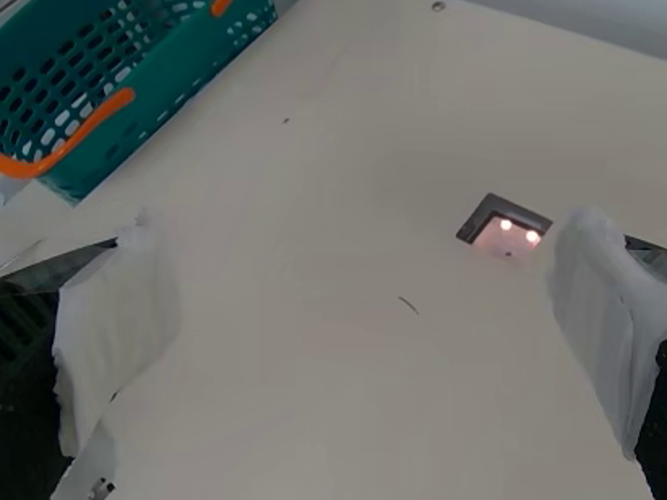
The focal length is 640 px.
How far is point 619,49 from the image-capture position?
56.9 centimetres

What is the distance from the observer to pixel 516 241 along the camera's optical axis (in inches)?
19.63

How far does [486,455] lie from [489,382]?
0.169 ft

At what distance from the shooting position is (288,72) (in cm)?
69.0

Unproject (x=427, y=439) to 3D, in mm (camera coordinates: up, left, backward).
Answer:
(-132, -66, -441)

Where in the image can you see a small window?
[508, 239]

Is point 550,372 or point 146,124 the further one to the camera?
point 146,124

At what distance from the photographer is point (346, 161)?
0.599 meters

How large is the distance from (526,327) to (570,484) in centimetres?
11.5

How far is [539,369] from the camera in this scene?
1.443 feet

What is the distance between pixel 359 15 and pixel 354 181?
23.1 centimetres

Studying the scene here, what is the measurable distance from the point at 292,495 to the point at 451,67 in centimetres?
41.7

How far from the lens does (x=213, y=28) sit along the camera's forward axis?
70.6cm

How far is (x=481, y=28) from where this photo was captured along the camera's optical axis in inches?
25.05

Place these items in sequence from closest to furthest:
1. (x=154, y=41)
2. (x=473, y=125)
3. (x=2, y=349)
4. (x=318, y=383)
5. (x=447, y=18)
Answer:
(x=2, y=349)
(x=318, y=383)
(x=473, y=125)
(x=447, y=18)
(x=154, y=41)

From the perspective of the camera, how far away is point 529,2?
0.662m

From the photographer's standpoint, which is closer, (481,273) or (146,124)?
(481,273)

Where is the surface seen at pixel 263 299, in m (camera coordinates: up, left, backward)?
(-0.042, 0.057, -0.546)

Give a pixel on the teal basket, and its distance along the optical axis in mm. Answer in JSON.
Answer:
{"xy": [189, 93], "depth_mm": 722}
